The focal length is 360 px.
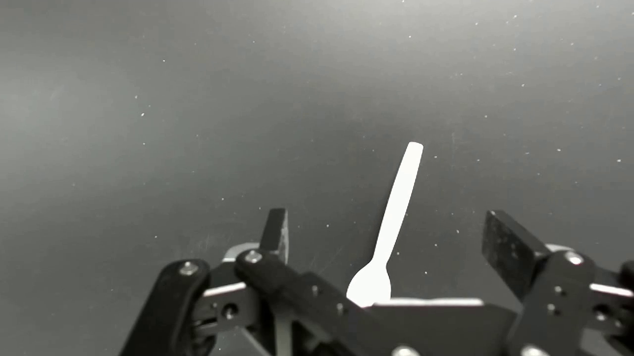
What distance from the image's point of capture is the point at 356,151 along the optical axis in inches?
10.15

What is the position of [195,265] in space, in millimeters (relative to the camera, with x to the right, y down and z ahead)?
(-37, 26, 109)

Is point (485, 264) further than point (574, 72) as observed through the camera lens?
Yes

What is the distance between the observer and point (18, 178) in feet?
0.949

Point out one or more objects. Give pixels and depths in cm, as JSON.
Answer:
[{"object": "spoon", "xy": [399, 202], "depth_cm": 26.2}]

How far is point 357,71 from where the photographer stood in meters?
0.246

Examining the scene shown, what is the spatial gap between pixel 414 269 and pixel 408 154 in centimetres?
8.8

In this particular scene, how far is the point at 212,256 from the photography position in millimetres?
288

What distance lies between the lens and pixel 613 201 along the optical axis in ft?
0.813

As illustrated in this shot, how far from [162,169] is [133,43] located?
0.092 m

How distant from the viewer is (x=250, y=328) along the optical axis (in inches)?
4.53

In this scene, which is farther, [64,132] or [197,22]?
[64,132]

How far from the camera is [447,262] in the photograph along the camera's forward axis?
0.269 metres

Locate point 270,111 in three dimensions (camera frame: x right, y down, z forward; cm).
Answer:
(-3.4, -4.9, 25.8)

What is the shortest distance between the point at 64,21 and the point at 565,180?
367 mm

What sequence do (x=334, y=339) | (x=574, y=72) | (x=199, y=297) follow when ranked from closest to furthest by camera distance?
(x=334, y=339)
(x=199, y=297)
(x=574, y=72)

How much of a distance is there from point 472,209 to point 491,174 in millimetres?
28

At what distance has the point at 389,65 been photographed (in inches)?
9.56
